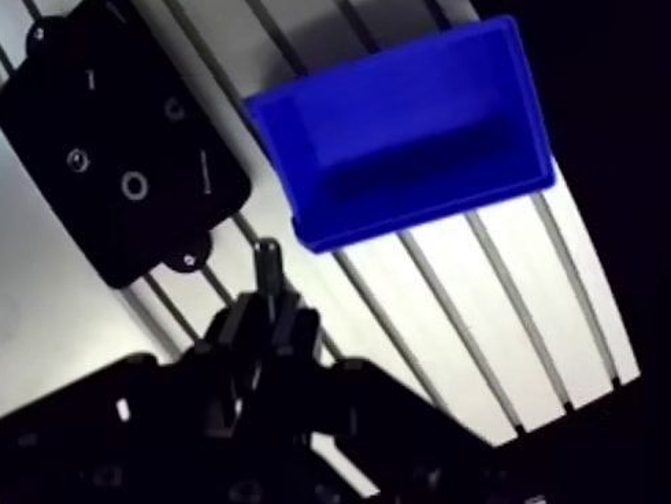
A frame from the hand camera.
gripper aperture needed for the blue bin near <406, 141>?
~10.2 centimeters
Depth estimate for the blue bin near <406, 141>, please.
~35.8 centimeters
